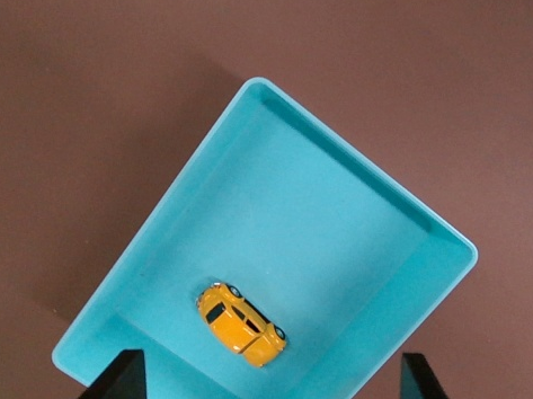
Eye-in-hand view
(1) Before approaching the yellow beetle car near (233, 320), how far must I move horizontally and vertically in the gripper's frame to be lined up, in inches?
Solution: left: 2.5 inches, down: 3.8 inches
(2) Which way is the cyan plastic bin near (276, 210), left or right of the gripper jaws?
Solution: left
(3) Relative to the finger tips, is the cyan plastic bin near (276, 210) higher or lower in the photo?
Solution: higher
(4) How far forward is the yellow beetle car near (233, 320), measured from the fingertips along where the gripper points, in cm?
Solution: approx. 28.6 centimeters
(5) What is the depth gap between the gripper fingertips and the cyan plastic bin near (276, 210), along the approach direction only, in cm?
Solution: approx. 30.4 centimeters
